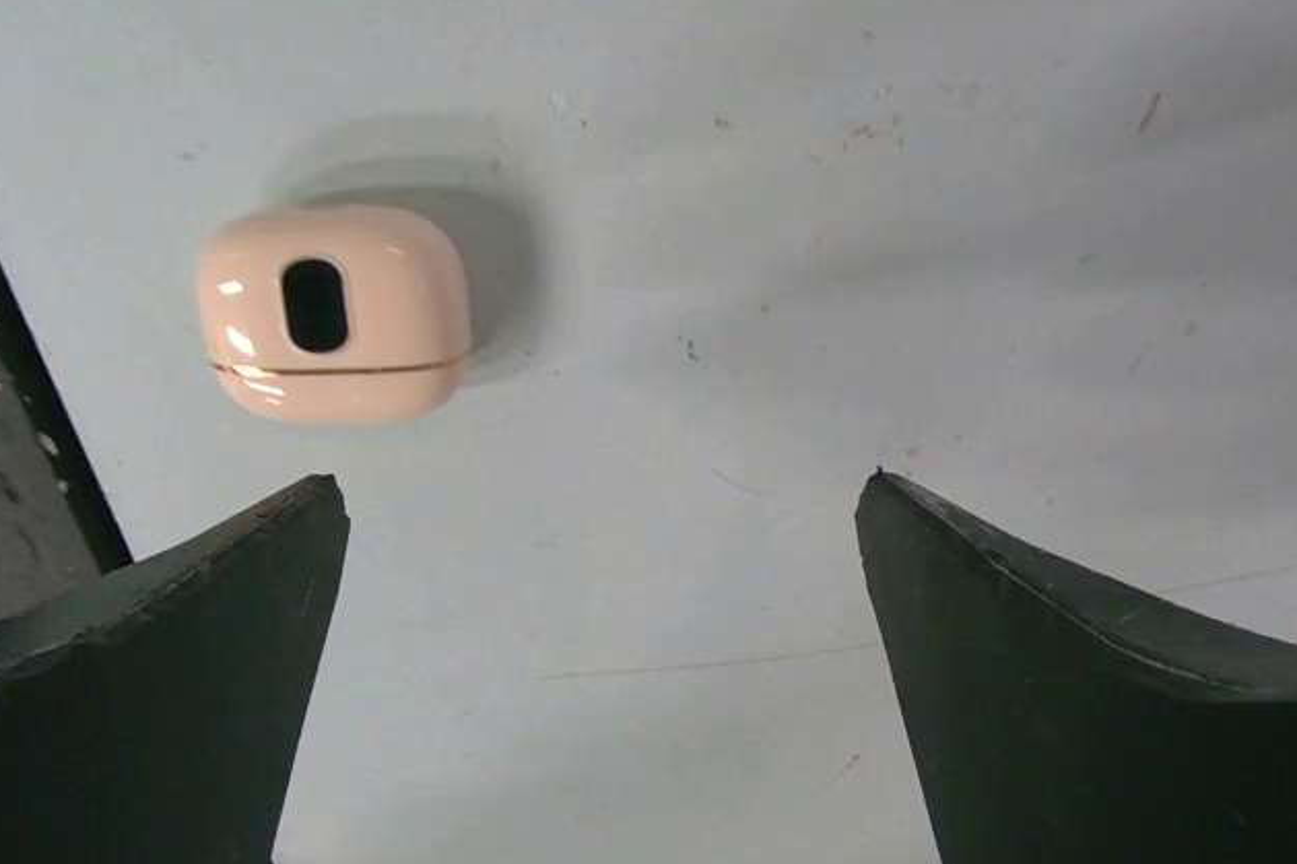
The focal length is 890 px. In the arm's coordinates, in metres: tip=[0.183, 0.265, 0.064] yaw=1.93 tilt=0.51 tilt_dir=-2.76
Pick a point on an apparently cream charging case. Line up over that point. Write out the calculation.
Apparently cream charging case: at (330, 287)
Going straight down, the gripper lands at: (604, 378)
Offset right in the picture ≈ -0.052 m
Offset up in the picture ≈ 0.026 m
Picture right, in the arm's axes = (cos(yaw), sin(yaw)) = (cos(1.93), sin(1.93)) = (-0.352, 0.936)
Picture up, in the arm's axes = (-sin(yaw), cos(yaw)) = (-0.936, -0.352)
Move = offset right × picture right + offset up × picture up = -0.052 × (-0.352, 0.936) + 0.026 × (-0.936, -0.352) = (-0.006, -0.058) m
New position = tip + move = (0.183, 0.265) + (-0.006, -0.058) = (0.177, 0.207) m
Distance to move = √((-0.006)² + (-0.058)²) = 0.058 m
Already lined up (within 0.02 m)? 0.058 ≥ 0.02, so no
